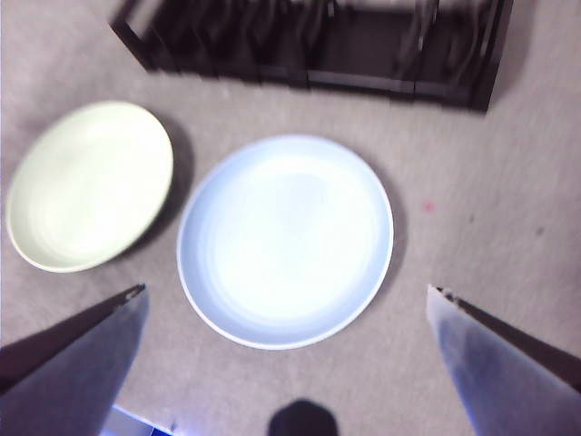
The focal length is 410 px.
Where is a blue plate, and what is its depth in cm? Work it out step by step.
Pixel: (286, 238)
Opposite edges: (285, 135), (285, 349)
Size in pixels = 349 - 135 = 214 px
Real size ≈ 20.2 cm
Depth = focal length · real size / size in pixels = 410 · 20.2 / 214 = 38.7 cm
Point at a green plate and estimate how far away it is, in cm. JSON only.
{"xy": [89, 184], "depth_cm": 46.7}
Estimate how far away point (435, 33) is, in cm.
41.8
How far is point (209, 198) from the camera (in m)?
0.419
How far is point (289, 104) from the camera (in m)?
0.443
